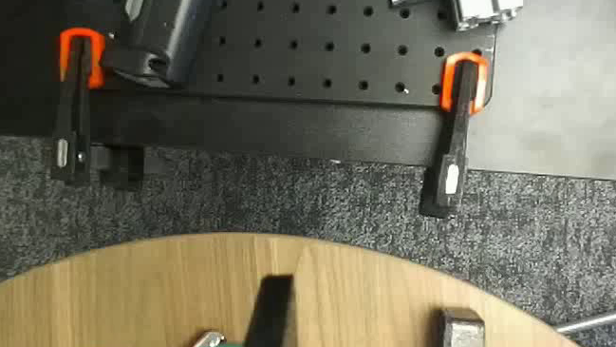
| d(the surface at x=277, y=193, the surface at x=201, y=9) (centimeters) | 76 |
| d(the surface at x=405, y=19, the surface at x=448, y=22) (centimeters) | 3 |
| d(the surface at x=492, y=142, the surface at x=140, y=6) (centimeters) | 26 |
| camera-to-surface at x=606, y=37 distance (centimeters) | 48 |
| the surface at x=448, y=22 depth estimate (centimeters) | 48 |
